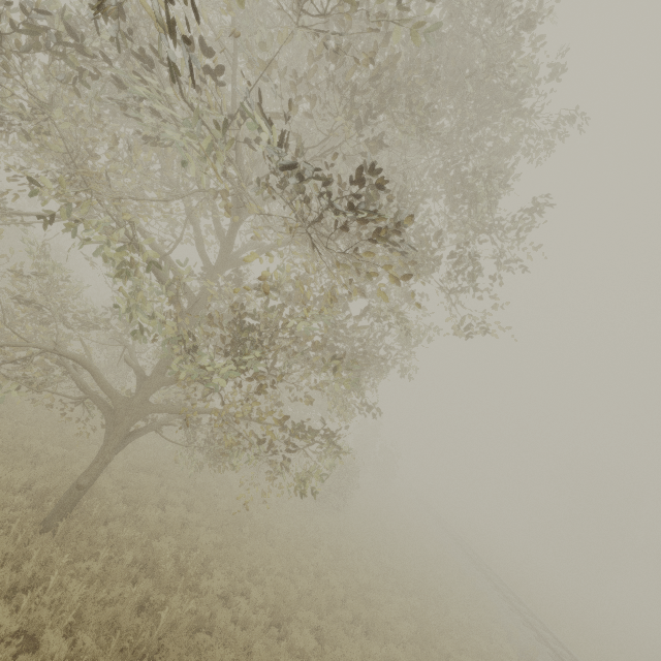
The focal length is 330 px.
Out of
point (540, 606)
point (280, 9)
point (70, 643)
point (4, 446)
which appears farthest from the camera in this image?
point (540, 606)

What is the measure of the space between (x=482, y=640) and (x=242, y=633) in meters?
11.1

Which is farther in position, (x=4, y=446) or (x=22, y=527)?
(x=4, y=446)

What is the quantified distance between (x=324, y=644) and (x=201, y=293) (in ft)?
33.6

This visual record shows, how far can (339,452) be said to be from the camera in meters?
9.16

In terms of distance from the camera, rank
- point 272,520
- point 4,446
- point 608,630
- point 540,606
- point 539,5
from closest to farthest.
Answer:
point 539,5
point 4,446
point 272,520
point 540,606
point 608,630

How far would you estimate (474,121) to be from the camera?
736 cm

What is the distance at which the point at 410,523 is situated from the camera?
26.8m

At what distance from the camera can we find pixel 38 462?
10078 millimetres

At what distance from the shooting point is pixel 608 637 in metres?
25.2

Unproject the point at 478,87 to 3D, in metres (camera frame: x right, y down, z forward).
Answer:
(3.25, -5.34, 7.25)

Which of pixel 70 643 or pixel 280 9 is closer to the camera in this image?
pixel 280 9

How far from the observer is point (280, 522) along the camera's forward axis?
49.2 ft

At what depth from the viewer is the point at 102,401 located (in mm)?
8406

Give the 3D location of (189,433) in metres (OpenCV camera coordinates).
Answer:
(-5.08, 3.70, 11.91)

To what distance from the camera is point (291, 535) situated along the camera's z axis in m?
14.3

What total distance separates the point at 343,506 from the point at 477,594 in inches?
343

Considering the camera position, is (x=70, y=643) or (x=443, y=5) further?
(x=443, y=5)

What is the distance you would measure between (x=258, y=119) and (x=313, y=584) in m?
13.4
